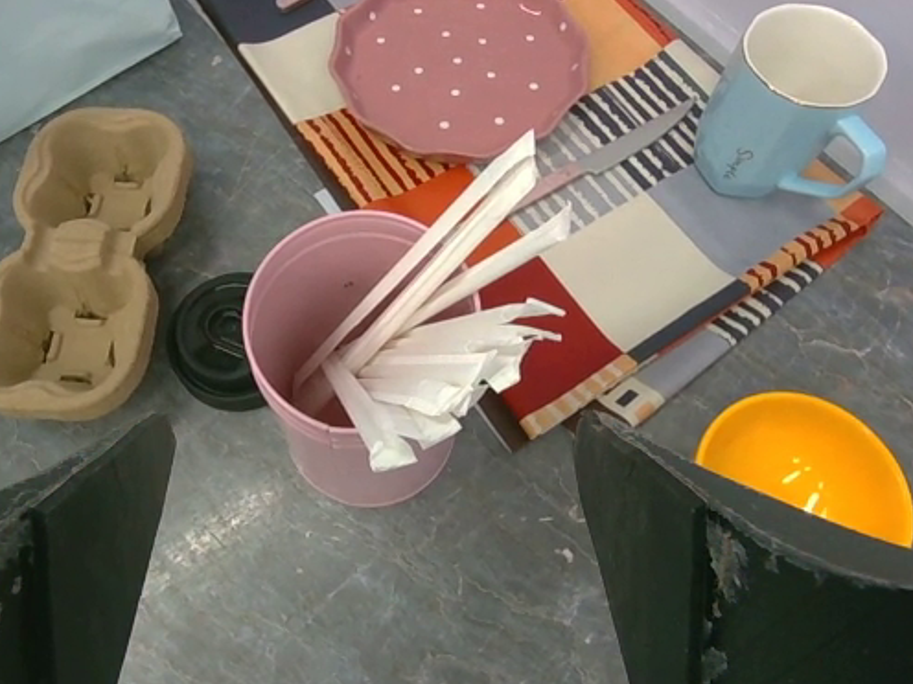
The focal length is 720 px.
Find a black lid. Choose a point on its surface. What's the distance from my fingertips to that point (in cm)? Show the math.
Where the fingertips would meet: at (372, 433), depth: about 14.9 cm
Black lid: at (207, 348), depth: about 44.2 cm
Forward = object depth - fingertip depth = 44.2 - 14.9 = 29.3 cm
Right of the fingertips: about -10.5 cm
Down from the fingertips: about -1.1 cm
Straight-line distance = sqrt(forward^2 + right^2 + down^2) = sqrt(29.3^2 + (-10.5)^2 + (-1.1)^2) = 31.1 cm
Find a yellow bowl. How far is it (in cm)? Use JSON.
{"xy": [792, 445], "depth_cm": 40.7}
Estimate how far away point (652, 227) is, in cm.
50.4
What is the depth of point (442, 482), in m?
0.435
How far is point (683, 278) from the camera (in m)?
0.486
